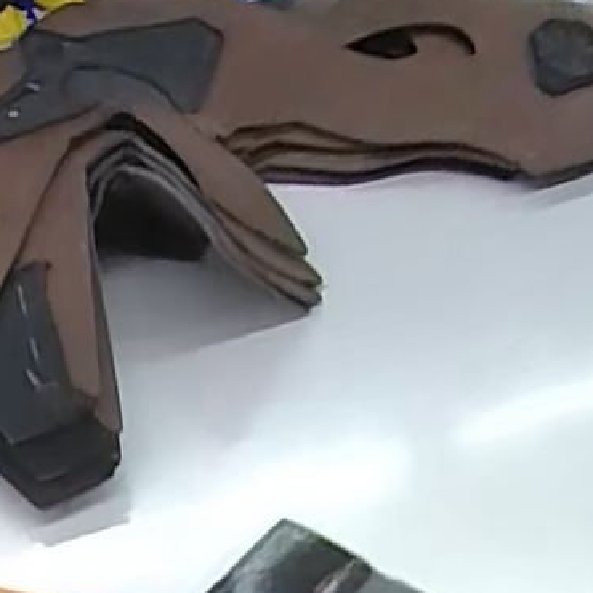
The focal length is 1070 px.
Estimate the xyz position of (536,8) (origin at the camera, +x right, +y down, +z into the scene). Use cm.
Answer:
(14.4, -17.4, 67.4)

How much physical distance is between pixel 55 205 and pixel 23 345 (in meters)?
0.07

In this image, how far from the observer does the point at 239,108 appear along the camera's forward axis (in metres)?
0.55

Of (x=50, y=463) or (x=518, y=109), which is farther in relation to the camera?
(x=518, y=109)

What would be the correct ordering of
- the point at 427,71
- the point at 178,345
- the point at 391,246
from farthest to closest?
the point at 427,71
the point at 391,246
the point at 178,345

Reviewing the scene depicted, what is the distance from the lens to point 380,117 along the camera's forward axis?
1.847 ft

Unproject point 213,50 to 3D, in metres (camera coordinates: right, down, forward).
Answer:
(-0.045, -0.134, 0.586)

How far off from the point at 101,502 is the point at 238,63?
285 millimetres

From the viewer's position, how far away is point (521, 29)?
2.095 ft

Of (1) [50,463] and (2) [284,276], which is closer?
(1) [50,463]

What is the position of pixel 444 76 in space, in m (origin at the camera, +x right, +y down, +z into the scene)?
(0.078, -0.117, 0.585)

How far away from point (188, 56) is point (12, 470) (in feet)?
0.89

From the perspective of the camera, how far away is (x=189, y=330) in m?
0.46

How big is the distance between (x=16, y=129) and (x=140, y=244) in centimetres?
8.6

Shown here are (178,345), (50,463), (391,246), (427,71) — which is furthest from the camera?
(427,71)

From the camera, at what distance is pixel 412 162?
552mm

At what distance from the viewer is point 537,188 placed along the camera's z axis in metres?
0.55

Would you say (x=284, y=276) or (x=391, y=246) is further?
(x=391, y=246)

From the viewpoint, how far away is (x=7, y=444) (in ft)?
1.24

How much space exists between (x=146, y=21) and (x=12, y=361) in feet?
0.83

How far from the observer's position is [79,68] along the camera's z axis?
0.55m

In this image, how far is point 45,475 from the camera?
1.245 feet

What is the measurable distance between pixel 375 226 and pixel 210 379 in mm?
128
